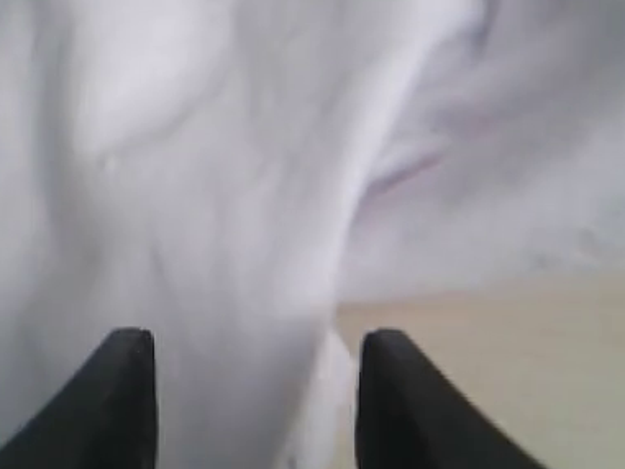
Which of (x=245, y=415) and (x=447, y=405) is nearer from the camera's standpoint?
(x=447, y=405)

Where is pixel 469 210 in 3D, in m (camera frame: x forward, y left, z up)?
(0.178, -0.034, 0.005)

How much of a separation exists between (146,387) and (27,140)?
147 millimetres

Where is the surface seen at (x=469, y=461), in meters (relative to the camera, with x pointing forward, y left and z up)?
(0.085, -0.016, -0.023)

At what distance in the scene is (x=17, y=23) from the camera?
0.241 meters

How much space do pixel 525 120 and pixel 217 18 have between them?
0.089 metres

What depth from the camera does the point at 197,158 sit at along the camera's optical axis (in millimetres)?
210

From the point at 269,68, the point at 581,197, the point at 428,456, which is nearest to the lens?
the point at 428,456

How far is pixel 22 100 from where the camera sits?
235 millimetres

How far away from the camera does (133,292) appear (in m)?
0.208

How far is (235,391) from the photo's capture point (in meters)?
0.193

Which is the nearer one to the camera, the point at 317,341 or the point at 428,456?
the point at 428,456

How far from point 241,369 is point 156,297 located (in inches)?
1.20

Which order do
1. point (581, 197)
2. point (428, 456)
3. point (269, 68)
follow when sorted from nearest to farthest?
point (428, 456) → point (581, 197) → point (269, 68)

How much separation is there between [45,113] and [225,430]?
0.347 feet

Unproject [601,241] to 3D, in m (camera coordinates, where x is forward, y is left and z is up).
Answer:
(0.168, -0.058, -0.001)

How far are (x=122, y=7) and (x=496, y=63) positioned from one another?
0.109 metres

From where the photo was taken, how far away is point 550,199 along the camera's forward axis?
0.560ft

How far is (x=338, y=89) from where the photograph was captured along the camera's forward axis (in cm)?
19.6

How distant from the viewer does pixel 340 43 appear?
0.199 meters

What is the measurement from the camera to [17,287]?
0.735 ft

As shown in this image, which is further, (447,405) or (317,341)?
(317,341)
